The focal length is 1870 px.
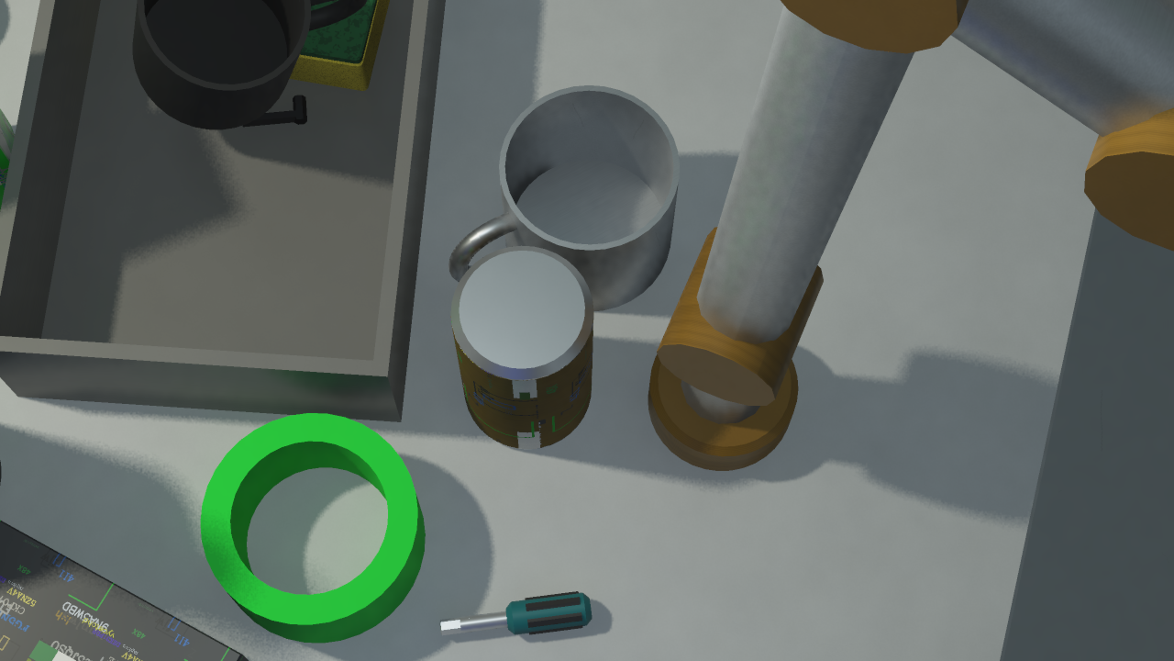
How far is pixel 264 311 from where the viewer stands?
985mm

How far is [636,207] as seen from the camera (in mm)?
1005

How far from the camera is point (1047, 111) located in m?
1.030

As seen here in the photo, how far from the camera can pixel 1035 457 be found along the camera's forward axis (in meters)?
0.964

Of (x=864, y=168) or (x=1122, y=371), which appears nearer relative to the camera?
(x=864, y=168)

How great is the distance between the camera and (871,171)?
1018 millimetres

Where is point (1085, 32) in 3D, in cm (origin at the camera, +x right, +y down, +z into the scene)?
(13.8, -8.2, 51.6)

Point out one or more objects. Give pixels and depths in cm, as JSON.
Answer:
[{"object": "screwdriver", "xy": [528, 616], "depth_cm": 91.7}, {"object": "can", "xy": [525, 345], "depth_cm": 85.3}]

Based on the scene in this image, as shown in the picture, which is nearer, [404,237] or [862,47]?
[862,47]

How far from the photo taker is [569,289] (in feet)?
2.830

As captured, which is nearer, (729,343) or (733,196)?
(733,196)

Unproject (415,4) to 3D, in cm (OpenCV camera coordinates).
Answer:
(-8.8, -16.9, 96.6)

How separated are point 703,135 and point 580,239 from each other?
93 mm

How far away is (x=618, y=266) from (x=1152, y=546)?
919 mm

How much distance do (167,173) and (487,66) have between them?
0.605ft

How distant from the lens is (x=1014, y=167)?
3.343 feet

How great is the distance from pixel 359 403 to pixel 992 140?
0.375m

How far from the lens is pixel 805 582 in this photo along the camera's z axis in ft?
3.086
